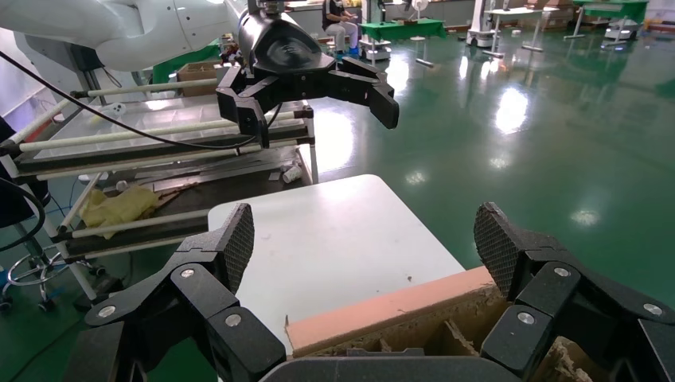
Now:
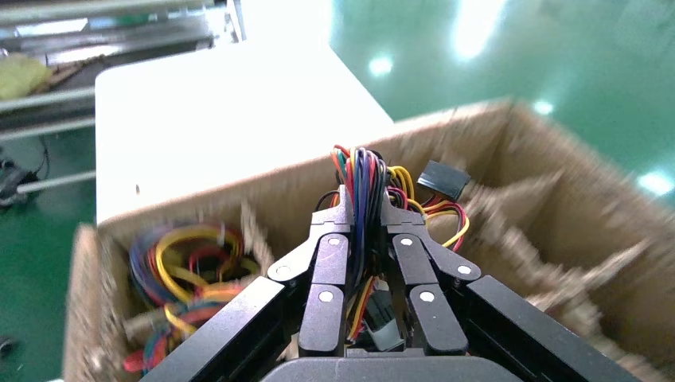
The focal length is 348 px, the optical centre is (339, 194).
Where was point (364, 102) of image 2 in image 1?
[426, 235]
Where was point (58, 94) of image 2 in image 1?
[162, 216]
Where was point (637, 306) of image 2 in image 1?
out of view
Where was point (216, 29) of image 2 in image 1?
[286, 161]
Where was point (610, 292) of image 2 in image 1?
out of view
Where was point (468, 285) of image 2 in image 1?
on the gripper
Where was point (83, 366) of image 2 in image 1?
out of view
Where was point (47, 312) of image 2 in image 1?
out of view
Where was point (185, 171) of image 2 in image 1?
[284, 295]
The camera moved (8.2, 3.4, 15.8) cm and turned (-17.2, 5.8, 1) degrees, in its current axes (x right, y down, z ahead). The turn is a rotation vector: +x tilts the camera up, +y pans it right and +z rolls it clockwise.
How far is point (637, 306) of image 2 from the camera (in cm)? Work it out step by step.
In image 1: out of view, so can't triangulate
Depth by eye ≈ 27.1 cm
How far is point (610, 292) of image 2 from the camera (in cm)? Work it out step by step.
In image 1: out of view, so can't triangulate
Depth by eye ≈ 28.7 cm
